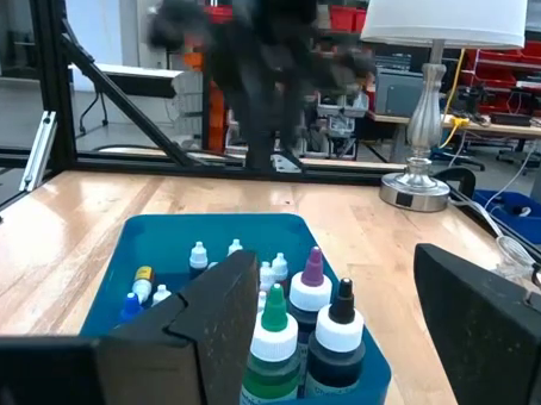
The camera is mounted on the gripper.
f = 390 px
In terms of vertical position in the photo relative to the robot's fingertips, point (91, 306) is further down.
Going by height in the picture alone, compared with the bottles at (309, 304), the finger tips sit higher.
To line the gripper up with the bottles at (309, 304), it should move 0.5 cm left and 10.1 cm down.
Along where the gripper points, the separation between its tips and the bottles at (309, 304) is 11.3 cm.
